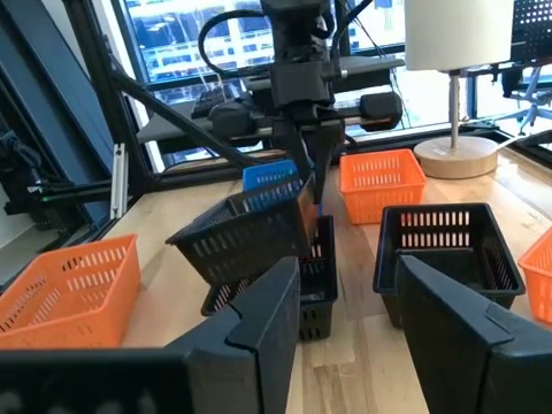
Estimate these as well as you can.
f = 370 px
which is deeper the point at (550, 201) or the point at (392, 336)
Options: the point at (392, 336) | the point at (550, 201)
the point at (550, 201)
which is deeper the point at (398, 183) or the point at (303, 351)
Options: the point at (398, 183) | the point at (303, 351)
the point at (398, 183)
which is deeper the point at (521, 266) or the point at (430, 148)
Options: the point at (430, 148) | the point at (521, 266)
the point at (430, 148)
